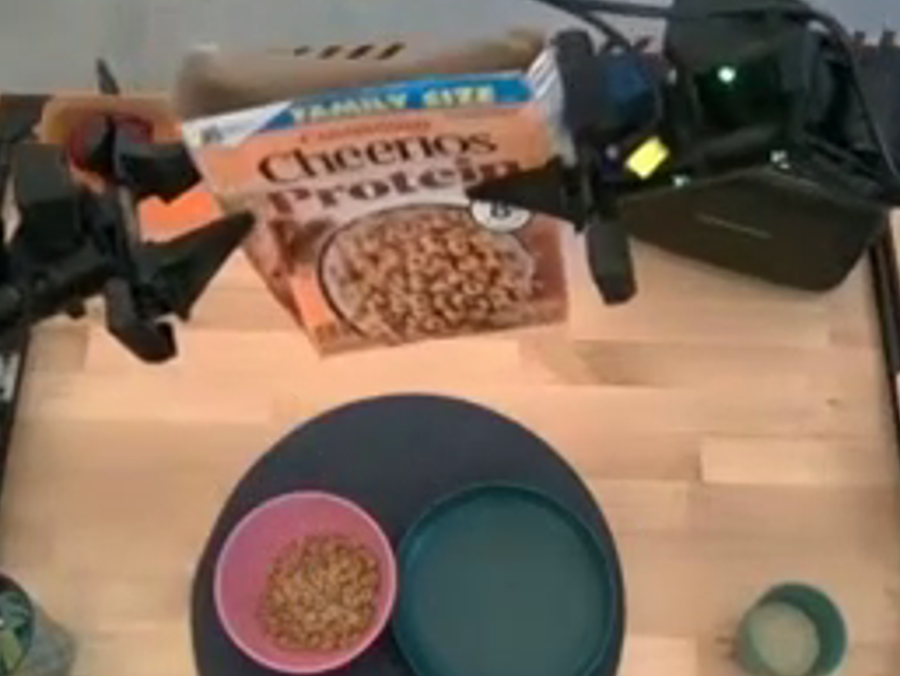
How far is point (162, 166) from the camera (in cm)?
73.1
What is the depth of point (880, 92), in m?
0.63
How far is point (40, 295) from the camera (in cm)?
70.3
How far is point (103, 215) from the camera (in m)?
0.72
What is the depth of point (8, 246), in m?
0.71
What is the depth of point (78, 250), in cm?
68.1
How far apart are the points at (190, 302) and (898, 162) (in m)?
0.43
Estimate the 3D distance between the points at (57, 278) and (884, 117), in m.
0.50
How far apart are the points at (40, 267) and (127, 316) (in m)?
0.09
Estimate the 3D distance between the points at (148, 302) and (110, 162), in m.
0.13
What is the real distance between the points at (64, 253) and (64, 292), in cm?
3.5
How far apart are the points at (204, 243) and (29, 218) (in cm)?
10.1
